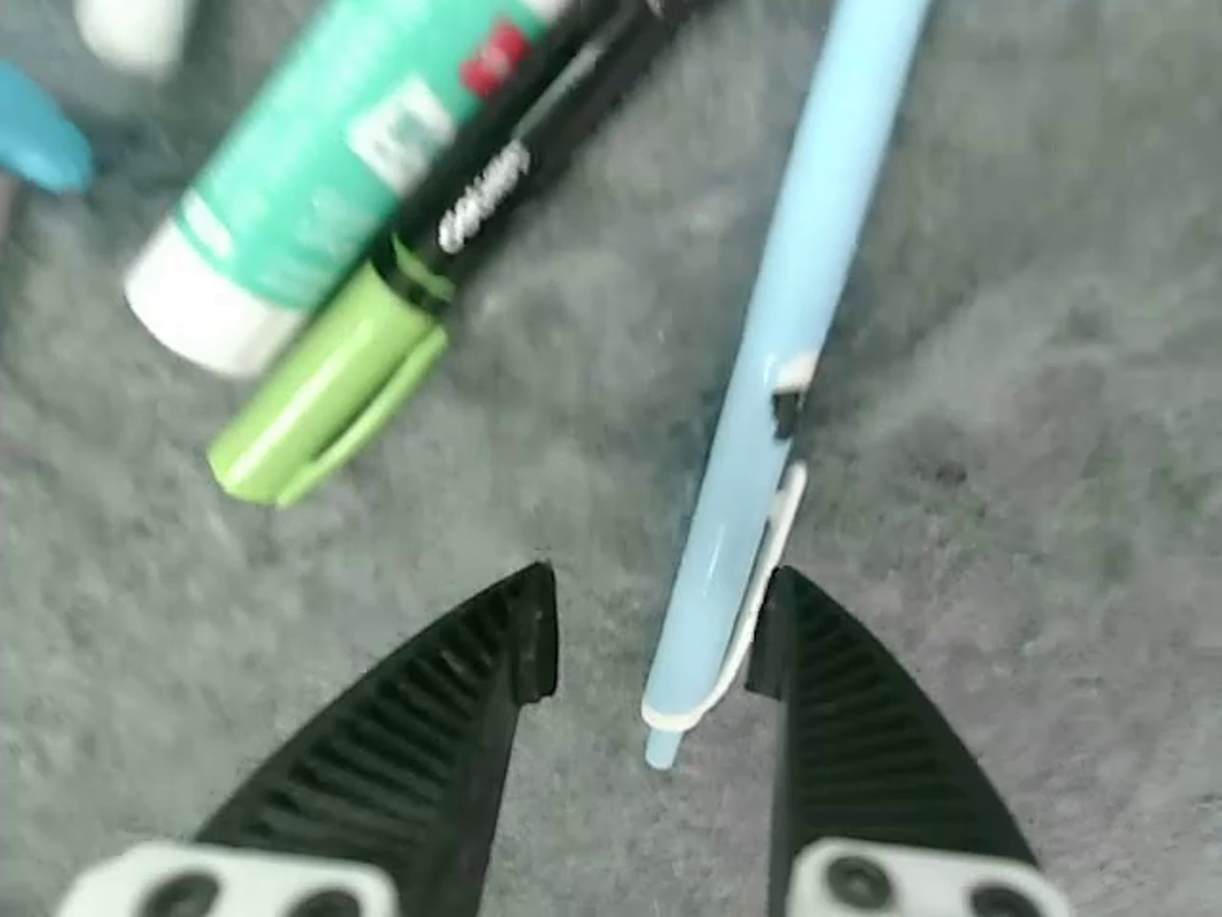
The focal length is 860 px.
Width across the lime-green cap near (367, 354), please.
(a) 0.6 inches
(b) 1.3 inches

(a)

How far from the camera would you say the lime-green cap near (367, 354) is?
(a) 9.8 inches
(b) 4.5 inches
(c) 47.1 inches
(d) 21.5 inches

(b)

Estimate the camera's range to the blue pen near (753, 486).
(a) 4.9 inches
(b) 10.5 inches

(a)

